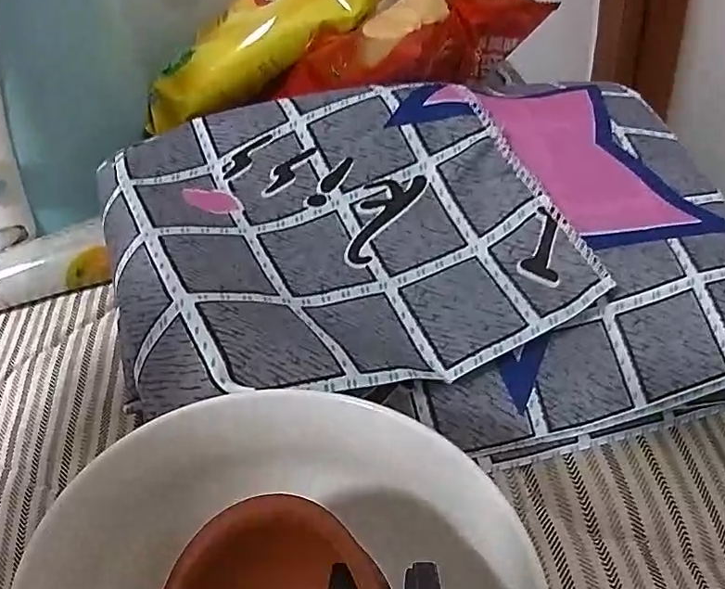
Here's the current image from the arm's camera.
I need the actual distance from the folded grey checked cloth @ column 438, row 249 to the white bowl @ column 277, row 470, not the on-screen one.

11cm

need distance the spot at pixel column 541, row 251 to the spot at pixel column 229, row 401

13cm

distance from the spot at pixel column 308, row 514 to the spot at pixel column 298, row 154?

16cm

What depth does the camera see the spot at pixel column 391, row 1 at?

29cm

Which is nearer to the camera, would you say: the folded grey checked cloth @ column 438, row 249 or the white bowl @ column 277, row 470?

The white bowl

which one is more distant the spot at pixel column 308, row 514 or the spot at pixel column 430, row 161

The spot at pixel column 430, row 161

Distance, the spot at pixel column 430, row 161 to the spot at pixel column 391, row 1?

12cm

